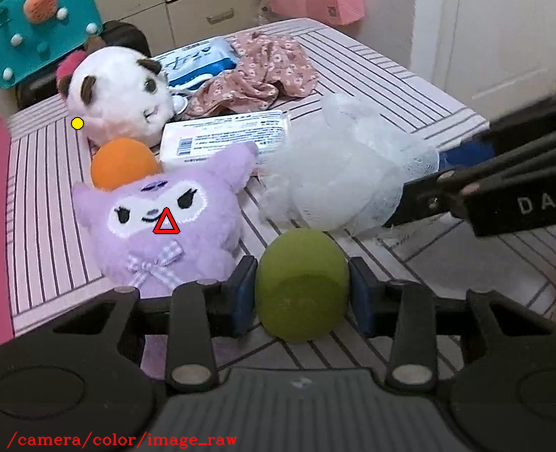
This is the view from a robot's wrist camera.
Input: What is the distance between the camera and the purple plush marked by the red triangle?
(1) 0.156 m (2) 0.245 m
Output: 1
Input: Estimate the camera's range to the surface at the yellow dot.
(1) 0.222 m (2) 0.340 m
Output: 1
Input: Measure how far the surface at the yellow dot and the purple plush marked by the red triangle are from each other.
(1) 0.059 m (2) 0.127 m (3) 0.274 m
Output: 2
